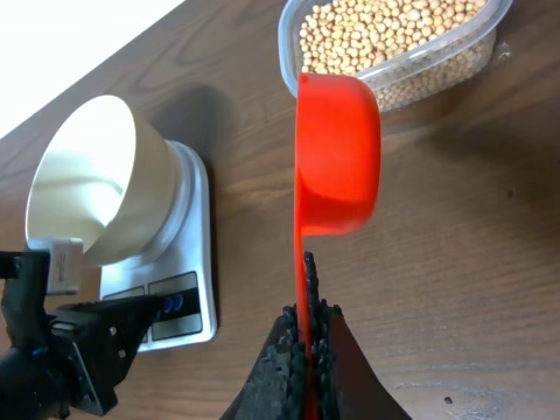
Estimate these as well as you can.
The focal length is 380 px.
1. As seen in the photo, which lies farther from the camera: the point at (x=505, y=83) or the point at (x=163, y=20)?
point at (x=163, y=20)
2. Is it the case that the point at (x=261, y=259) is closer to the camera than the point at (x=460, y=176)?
no
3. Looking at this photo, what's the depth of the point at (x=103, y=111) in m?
0.381
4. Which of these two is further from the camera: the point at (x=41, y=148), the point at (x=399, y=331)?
point at (x=41, y=148)
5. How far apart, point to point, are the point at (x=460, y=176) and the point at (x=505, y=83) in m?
0.075
